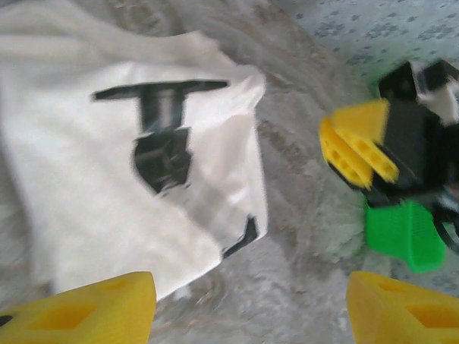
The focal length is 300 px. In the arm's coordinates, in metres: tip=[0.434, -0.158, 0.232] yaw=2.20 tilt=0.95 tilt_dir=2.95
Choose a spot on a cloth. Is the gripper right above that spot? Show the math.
Cloth: pixel (100, 225)
Spot straight below the gripper: (80, 248)
Offset right in the image ≈ 0.013 m
Offset up in the image ≈ 0.016 m
Image right, in the arm's axes = (cos(yaw), sin(yaw)) = (cos(2.20), sin(2.20)) = (-0.589, 0.808)
Image up, in the arm's axes = (-sin(yaw), cos(yaw)) = (-0.808, -0.589)
Move = offset right · image right + offset up · image up = 0.013 · (-0.589, 0.808) + 0.016 · (-0.808, -0.589) = (-0.021, 0.001) m
Goal = tip + move = (0.434, -0.158) + (-0.021, 0.001) = (0.413, -0.157) m
Length of the move = √((-0.021)² + 0.001²) = 0.021 m
Lined up (within 0.02 m)? 0.021 ≥ 0.02, so no
